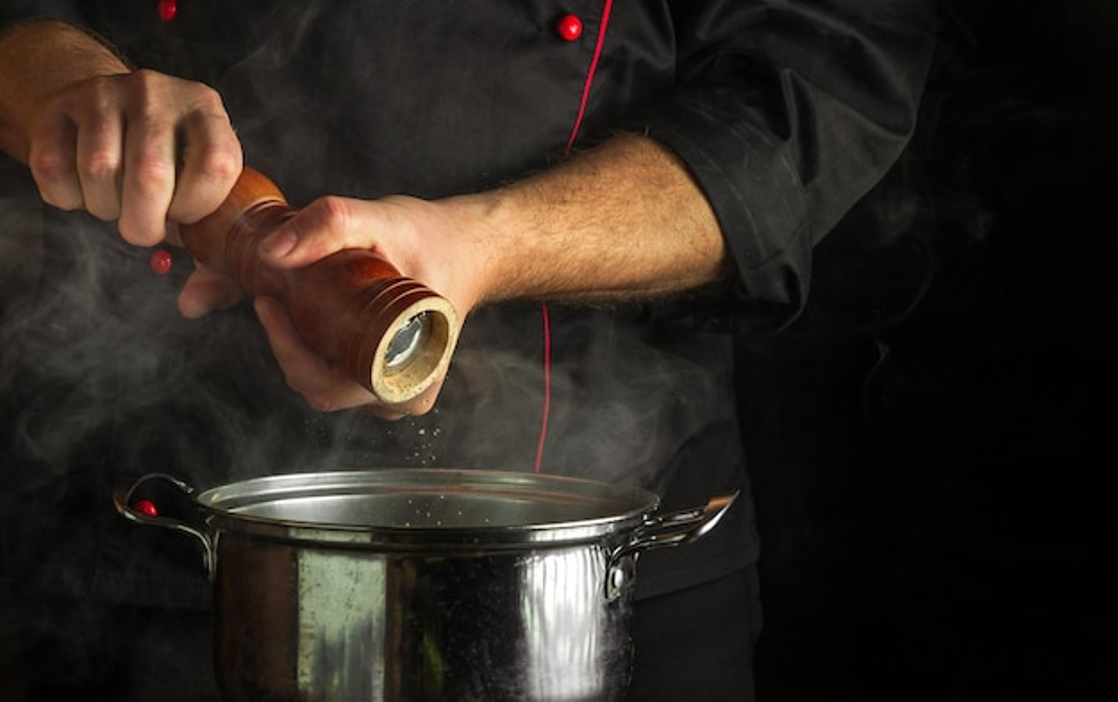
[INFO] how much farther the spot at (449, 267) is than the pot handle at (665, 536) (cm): 16.8
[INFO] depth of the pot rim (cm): 114.3
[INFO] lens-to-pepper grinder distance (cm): 104.9
